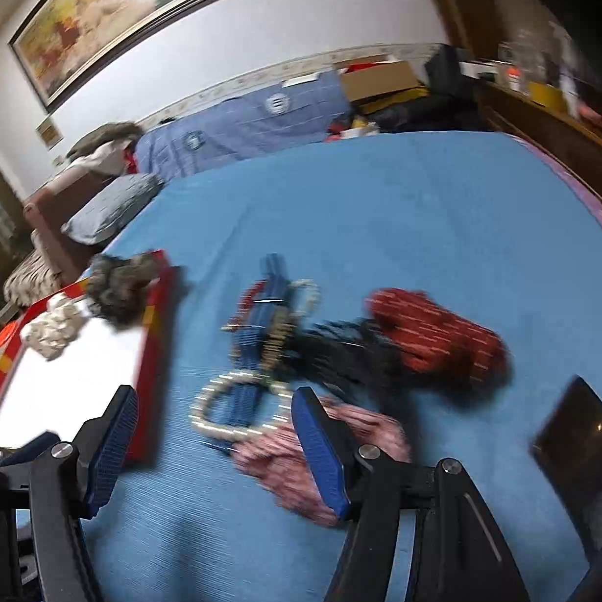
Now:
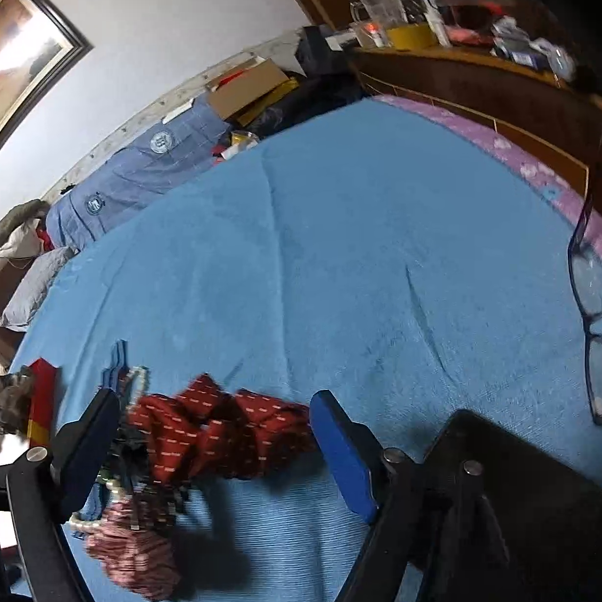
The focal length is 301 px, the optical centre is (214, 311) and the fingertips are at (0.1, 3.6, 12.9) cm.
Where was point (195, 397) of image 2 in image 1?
[422, 306]
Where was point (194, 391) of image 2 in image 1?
[418, 301]
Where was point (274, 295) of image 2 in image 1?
[452, 257]
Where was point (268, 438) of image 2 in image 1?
[486, 350]
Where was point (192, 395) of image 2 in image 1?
[418, 303]
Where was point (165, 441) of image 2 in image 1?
[407, 332]
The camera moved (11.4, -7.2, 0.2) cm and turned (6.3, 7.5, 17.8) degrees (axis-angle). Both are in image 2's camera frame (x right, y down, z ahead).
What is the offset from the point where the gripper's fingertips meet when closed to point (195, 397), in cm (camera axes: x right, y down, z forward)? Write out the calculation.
Same point in image 1: (422, 306)
Lens distortion: too large to triangulate
Depth ≈ 16.3 cm
Right of the camera ≈ -1.1 cm
Down from the camera ≈ 4.8 cm
From the fingertips = (right, down, depth) - fingertips = (-1.1, 4.8, 16.3) - (0.1, 3.6, 12.9) = (-1.2, 1.2, 3.4) cm
Between the fingers? no
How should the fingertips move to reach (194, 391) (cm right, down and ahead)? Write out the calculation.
Same point in image 1: (418, 301)
Lens distortion: too large to triangulate
Depth ≈ 16.8 cm
Right of the camera = (x - centre x) * depth / focal length = (194 - 214) * 16.8 / 301 = -1.1 cm
Down from the camera = (y - centre y) * depth / focal length = (391 - 311) * 16.8 / 301 = 4.5 cm
From the fingertips = (right, down, depth) - fingertips = (-1.1, 4.5, 16.8) - (0.1, 3.6, 12.9) = (-1.2, 0.9, 3.9) cm
Between the fingers? no
